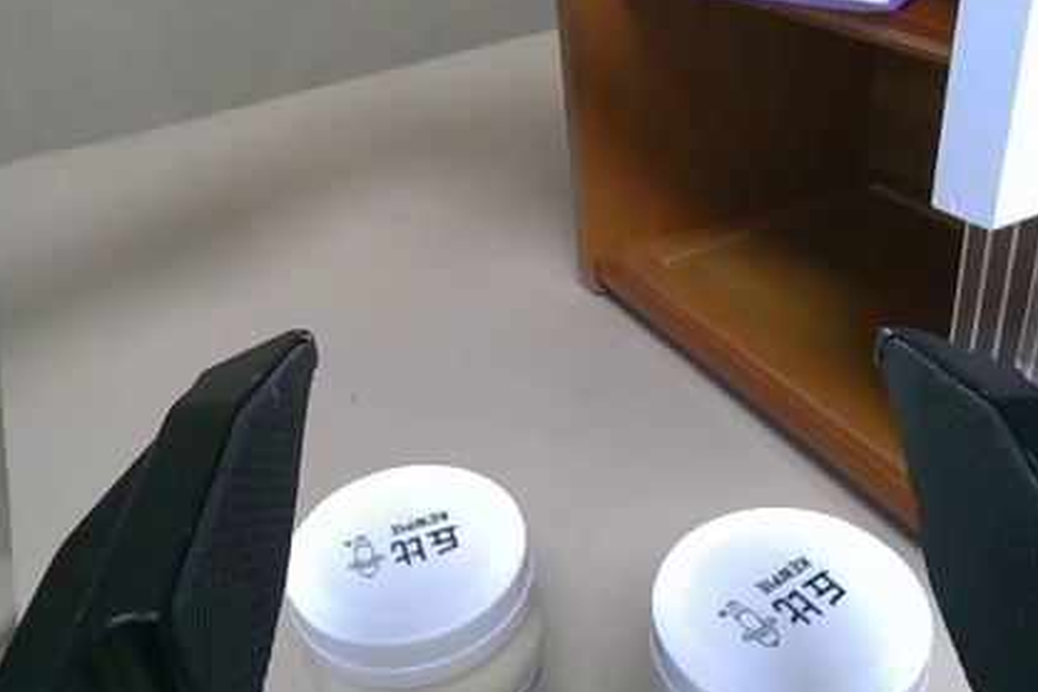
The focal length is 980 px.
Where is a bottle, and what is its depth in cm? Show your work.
Location: (411, 583)
Edge pixels: (310, 658), (541, 621)
Size in pixels = √((541 − 310)² + (658 − 621)²) = 234 px
Real size ≈ 4.6 cm
Depth = focal length × real size / size in pixels = 980 × 4.6 / 234 = 19.3 cm
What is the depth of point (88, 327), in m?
0.43
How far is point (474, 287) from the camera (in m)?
0.43
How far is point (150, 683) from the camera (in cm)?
6.9
